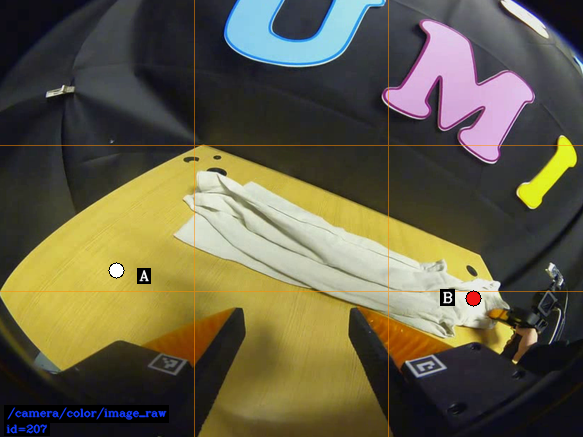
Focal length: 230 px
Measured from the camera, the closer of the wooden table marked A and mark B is the wooden table marked A.
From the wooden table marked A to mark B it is 752 millimeters.
